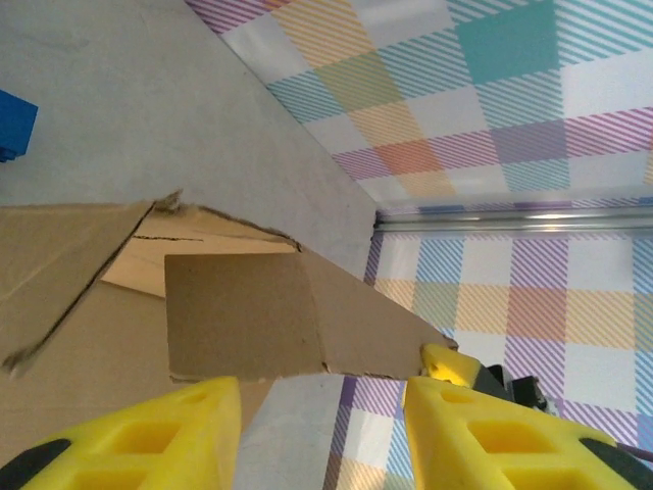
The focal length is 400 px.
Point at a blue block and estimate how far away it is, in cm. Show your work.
Pixel: (16, 112)
Opposite edges: (18, 98), (18, 155)
Apparent size = 155 - 98 = 57 px
True size ~ 4.1 cm
Distance = focal length * true size / apparent size = 400 * 4.1 / 57 = 28.8 cm
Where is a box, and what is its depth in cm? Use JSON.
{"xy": [130, 300], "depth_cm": 38.2}
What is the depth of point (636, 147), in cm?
50.5
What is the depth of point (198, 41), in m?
0.448
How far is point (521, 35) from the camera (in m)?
0.394
